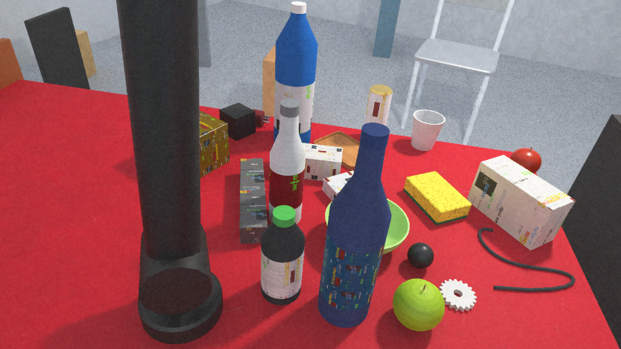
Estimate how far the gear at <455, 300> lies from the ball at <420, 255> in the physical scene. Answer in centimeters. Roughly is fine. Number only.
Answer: 8
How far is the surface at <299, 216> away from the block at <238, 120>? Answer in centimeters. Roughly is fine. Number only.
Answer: 31
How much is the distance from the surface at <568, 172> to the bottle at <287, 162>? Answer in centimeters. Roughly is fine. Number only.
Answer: 219
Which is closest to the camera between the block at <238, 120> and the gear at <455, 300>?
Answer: gear
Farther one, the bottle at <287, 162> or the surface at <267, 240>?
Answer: bottle at <287, 162>
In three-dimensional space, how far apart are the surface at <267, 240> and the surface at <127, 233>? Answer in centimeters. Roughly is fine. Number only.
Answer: 30
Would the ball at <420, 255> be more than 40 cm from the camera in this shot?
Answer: yep
